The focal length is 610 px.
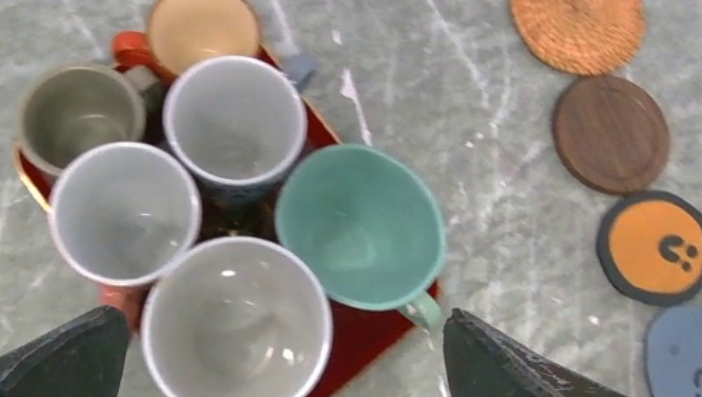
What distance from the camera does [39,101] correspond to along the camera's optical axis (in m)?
0.32

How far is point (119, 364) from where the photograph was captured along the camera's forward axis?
0.453ft

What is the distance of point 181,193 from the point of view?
299mm

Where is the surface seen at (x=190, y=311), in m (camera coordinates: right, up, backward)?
(-0.079, -0.056, -0.290)

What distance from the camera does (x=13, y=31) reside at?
379 millimetres

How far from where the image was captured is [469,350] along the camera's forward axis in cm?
12.5

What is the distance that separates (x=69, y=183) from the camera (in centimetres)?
27.5

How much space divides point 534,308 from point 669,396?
0.11 meters

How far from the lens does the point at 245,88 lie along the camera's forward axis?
319 mm

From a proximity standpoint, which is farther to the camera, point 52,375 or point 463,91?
point 463,91

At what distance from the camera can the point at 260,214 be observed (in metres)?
0.38

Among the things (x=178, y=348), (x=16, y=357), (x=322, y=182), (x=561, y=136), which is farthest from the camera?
(x=561, y=136)

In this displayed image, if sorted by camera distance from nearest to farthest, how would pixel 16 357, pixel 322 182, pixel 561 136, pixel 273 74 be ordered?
pixel 16 357 < pixel 273 74 < pixel 322 182 < pixel 561 136

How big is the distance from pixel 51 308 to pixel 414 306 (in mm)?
211

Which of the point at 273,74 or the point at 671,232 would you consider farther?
the point at 671,232

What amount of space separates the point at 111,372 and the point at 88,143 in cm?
25.8

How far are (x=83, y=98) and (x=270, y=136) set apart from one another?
0.368ft

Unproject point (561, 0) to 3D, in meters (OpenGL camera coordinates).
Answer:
(0.155, 0.146, -0.473)

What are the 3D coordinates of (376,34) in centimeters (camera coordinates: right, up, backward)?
(1.7, 11.4, -43.6)

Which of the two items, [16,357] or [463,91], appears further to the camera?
[463,91]

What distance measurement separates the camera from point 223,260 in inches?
10.87

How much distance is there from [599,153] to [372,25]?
18.3 cm

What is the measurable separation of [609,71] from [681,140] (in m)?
0.07
